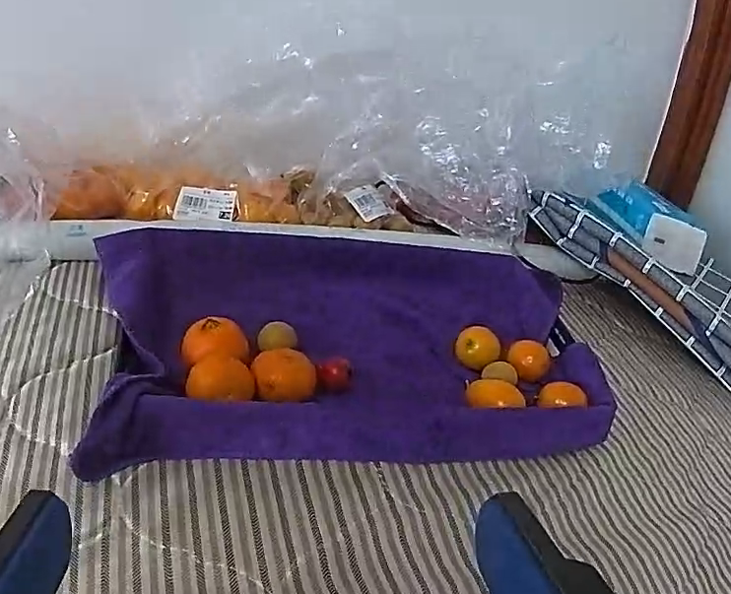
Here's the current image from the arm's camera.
What distance separates the small red fruit near (334, 375) from the camera? (Unit: metres)
Answer:
0.389
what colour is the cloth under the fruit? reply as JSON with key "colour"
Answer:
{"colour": "purple"}
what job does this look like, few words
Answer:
sorting fruit into groups
Next, the distance between the blue-and-white box near (659, 235) and the purple towel near (383, 285). (Unit: metres)
Answer:
0.325
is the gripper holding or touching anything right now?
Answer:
No, the jaws are open and there's nothing between them.
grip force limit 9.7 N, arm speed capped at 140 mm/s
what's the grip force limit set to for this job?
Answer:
The grip force limit is 9.7 N.
